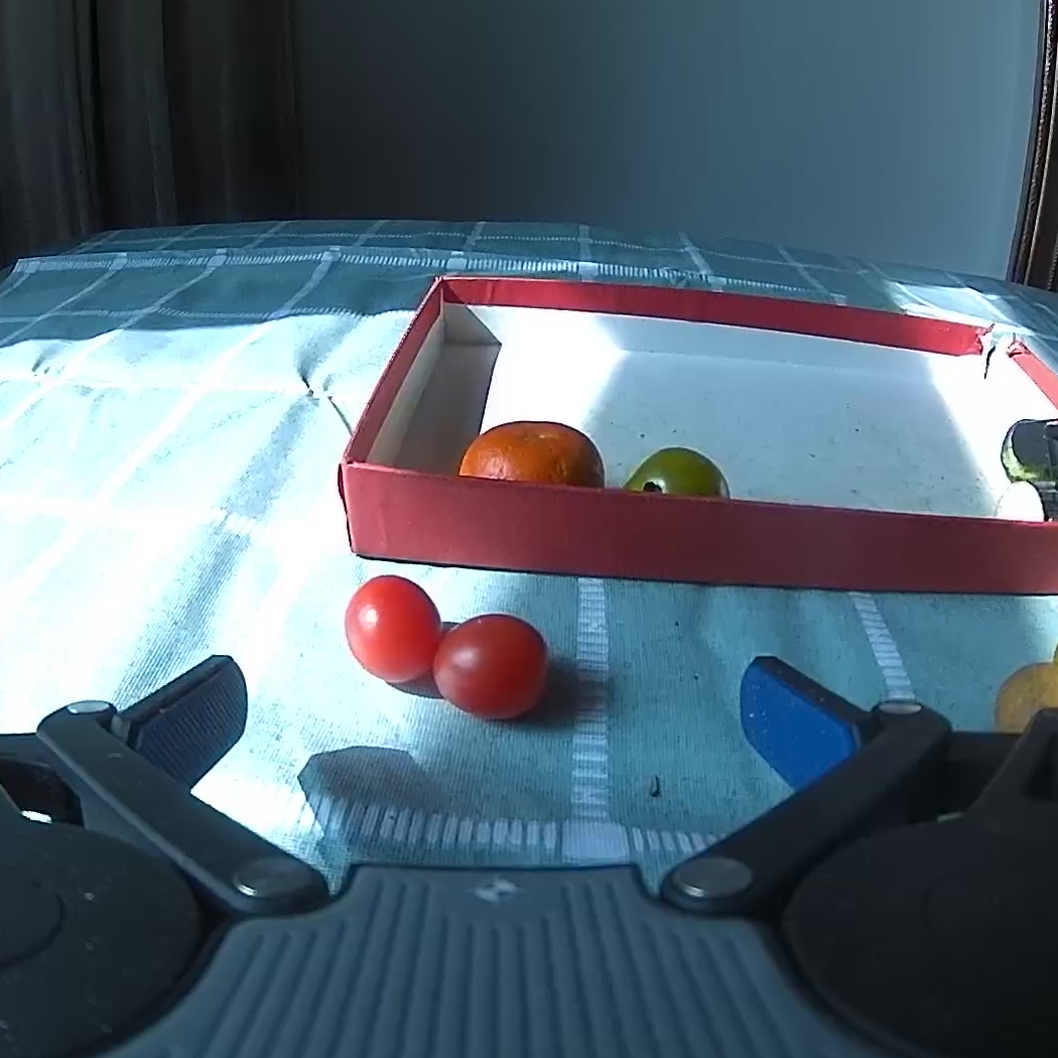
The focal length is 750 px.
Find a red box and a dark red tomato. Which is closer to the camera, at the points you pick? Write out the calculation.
Red box: at (865, 425), depth ~ 32.1 cm
Dark red tomato: at (490, 670), depth ~ 17.2 cm
Compare the depths: 17.2 < 32.1
Answer: dark red tomato
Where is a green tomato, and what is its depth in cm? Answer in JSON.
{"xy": [674, 471], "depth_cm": 22.3}
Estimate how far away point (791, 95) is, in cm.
97.3
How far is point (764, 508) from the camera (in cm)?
20.7
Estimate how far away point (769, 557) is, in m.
0.218
